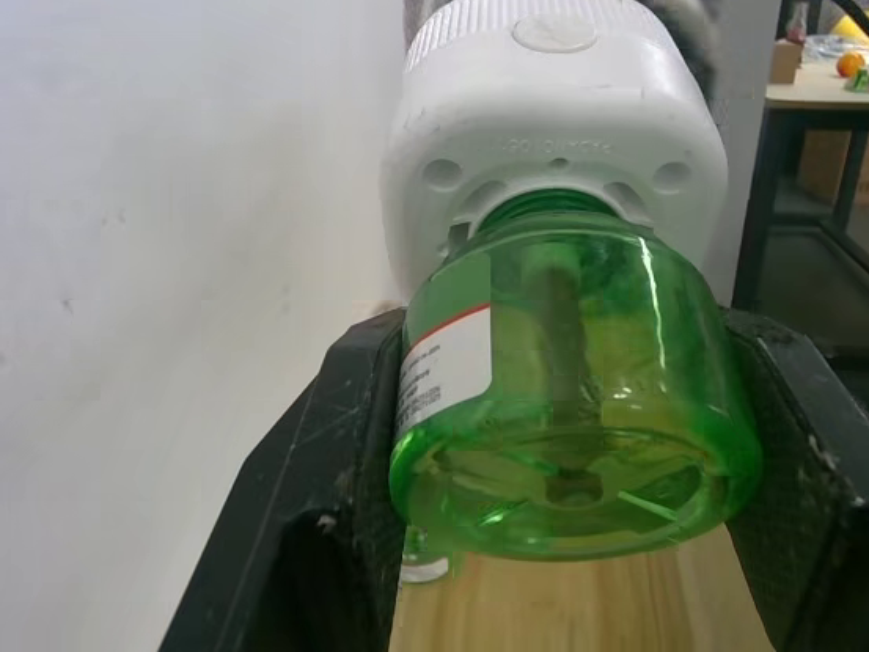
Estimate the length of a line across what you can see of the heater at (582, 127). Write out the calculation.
True span: about 4.8 cm
Opposite edges: (386, 152), (708, 112)
Span in the image = sqrt((708 - 386)^2 + (152 - 112)^2) = 324 px
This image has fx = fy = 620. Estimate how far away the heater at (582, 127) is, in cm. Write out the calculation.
Depth = focal length * true span / span in the image = 620 * 4.8 / 324 = 9.2 cm
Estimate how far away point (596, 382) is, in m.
0.064
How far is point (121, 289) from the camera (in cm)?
25.5
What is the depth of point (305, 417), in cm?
6.8
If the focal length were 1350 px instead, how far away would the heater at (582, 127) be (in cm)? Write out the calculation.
Depth = focal length * true span / span in the image = 1350 * 4.8 / 324 = 20.0 cm
